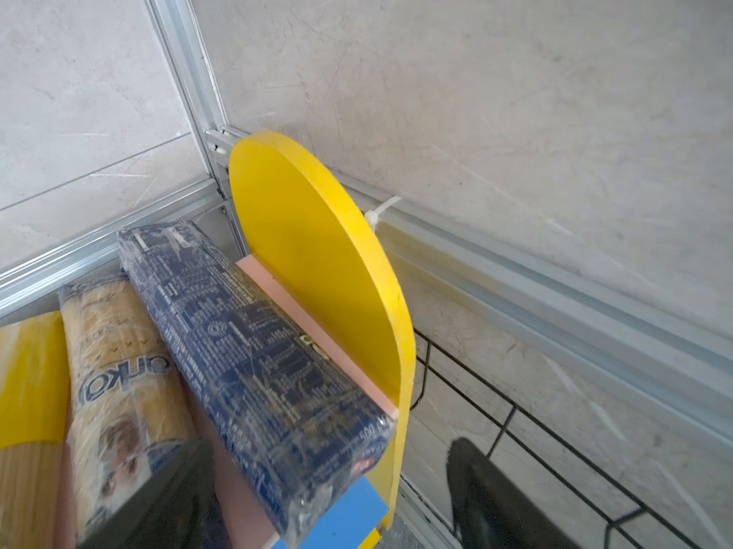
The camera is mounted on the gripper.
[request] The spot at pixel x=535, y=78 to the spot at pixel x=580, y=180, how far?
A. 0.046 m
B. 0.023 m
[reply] A. 0.046 m
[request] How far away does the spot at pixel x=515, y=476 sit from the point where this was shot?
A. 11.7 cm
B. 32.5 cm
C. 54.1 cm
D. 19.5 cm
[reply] B. 32.5 cm
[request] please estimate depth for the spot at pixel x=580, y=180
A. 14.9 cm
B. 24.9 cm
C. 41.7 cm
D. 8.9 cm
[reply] A. 14.9 cm
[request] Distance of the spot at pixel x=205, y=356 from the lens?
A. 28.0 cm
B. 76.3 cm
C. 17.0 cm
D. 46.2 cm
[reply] C. 17.0 cm
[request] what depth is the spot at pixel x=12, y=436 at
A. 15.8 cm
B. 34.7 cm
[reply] A. 15.8 cm
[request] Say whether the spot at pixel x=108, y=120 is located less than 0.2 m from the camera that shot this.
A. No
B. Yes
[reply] A. No
